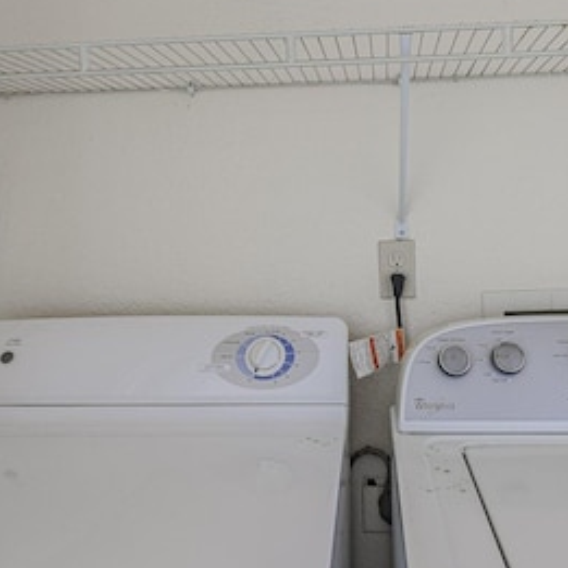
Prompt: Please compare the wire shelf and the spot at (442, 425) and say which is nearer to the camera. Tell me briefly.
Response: The spot at (442, 425) is the nearer one.

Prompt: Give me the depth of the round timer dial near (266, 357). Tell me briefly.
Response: Approximately 96.8 cm.

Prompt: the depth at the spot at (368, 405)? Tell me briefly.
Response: 107.2 cm.

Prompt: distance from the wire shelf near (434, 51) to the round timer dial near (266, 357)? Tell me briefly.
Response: ~52.8 cm

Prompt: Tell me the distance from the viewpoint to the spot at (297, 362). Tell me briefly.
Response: The camera is 96.7 cm from the spot at (297, 362).

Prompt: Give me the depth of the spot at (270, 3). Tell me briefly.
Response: Its depth is about 108.7 cm.

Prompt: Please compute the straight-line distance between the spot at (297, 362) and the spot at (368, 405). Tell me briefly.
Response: Just about 17.6 cm.

